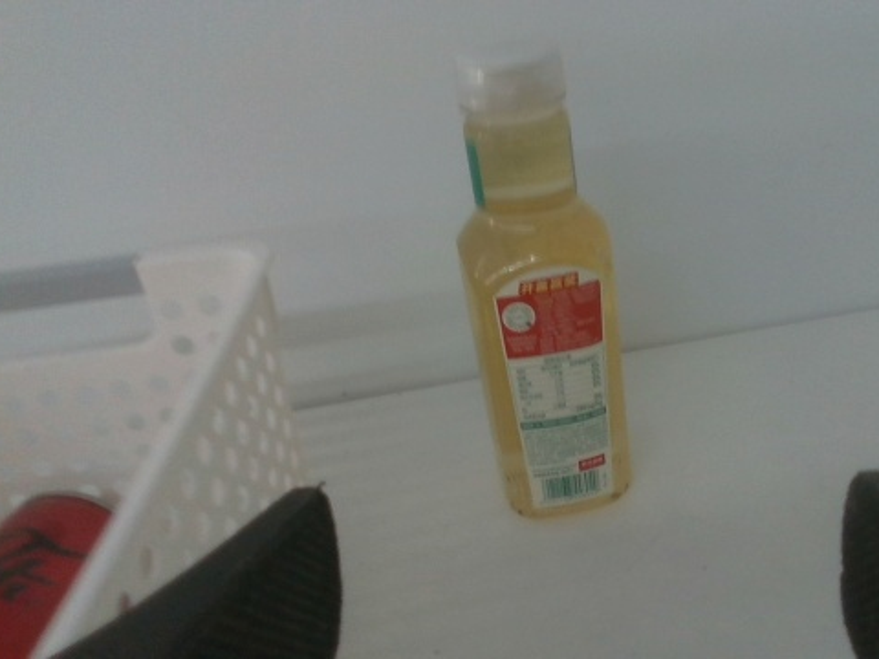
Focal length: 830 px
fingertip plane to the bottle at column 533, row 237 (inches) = 7.9
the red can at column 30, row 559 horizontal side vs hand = left
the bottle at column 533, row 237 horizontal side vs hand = left
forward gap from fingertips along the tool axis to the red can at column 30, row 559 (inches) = 6.4
